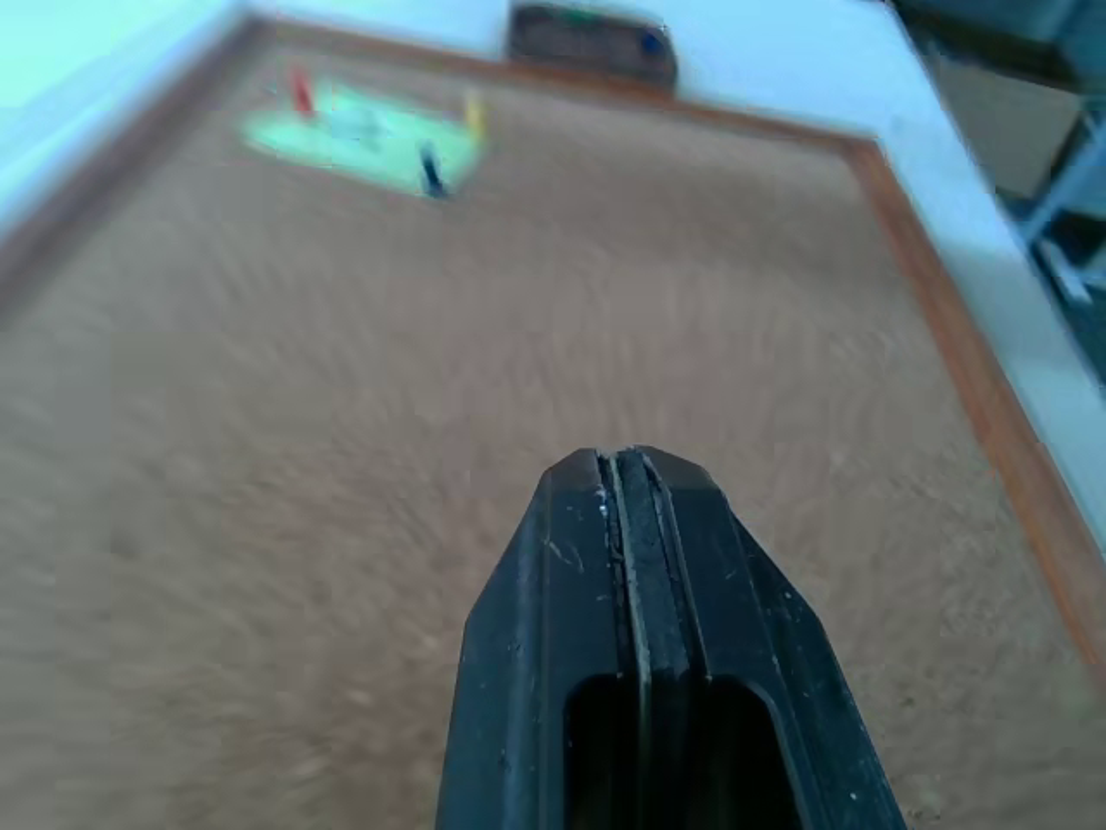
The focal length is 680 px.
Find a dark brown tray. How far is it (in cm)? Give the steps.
Location: (586, 30)
Opposite edges: (509, 26), (675, 60)
Span in the image = sqrt((675 - 509)^2 + (60 - 26)^2) = 169 px
Real span ≈ 9.5 cm
Distance from the camera = focal length * real span / span in the image = 680 * 9.5 / 169 = 38.2 cm
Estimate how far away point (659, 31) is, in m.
0.40
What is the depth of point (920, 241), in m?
0.28
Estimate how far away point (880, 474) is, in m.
0.20
